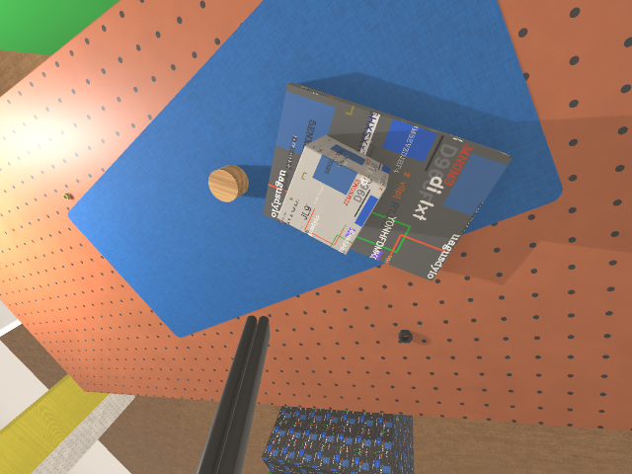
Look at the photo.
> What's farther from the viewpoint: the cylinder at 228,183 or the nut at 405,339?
the nut
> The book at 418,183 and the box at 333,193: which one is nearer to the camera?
the box
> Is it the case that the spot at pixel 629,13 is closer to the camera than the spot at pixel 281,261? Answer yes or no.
yes
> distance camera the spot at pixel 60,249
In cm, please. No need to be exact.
52 cm
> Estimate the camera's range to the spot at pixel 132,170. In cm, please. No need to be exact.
38 cm
